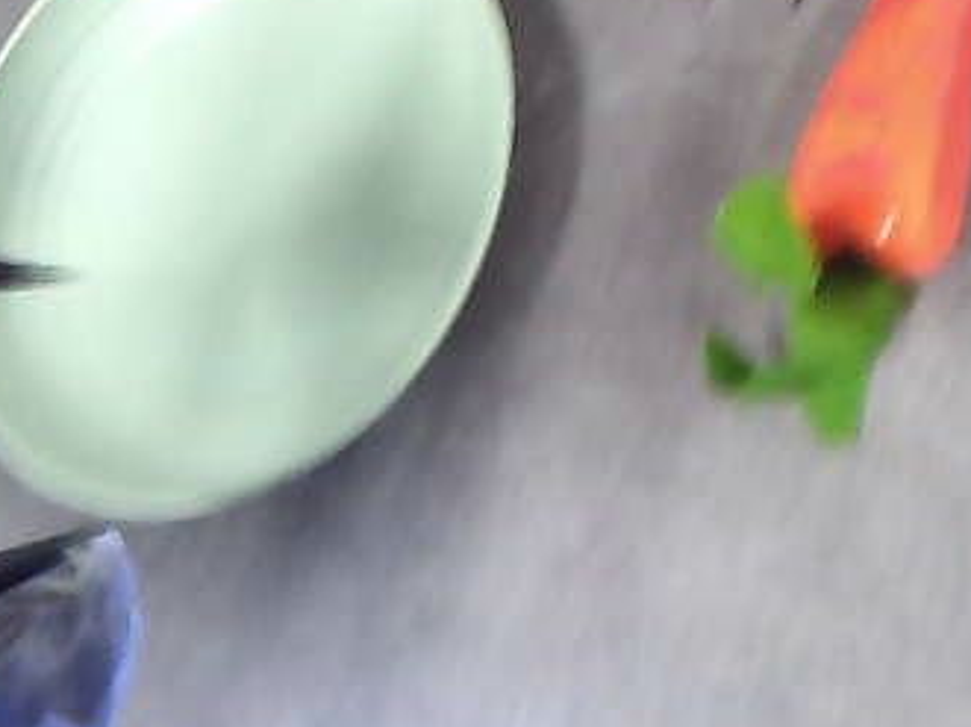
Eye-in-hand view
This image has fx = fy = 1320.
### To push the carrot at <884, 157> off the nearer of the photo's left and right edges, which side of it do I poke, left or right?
left

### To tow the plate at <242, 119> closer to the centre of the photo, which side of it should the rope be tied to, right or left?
right

